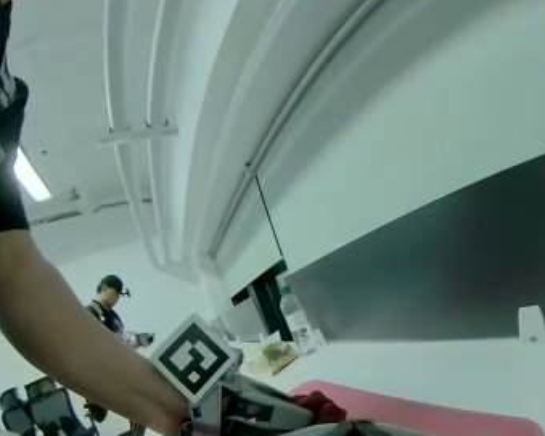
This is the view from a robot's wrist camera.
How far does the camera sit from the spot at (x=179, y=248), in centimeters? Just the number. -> 323.9
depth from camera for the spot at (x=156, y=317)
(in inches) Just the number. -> 117.6
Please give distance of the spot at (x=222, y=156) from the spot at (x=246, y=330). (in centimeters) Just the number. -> 103.0
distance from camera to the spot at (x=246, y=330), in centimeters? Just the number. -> 142.3
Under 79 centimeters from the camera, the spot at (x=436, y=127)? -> yes
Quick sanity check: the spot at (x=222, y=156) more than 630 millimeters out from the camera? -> yes
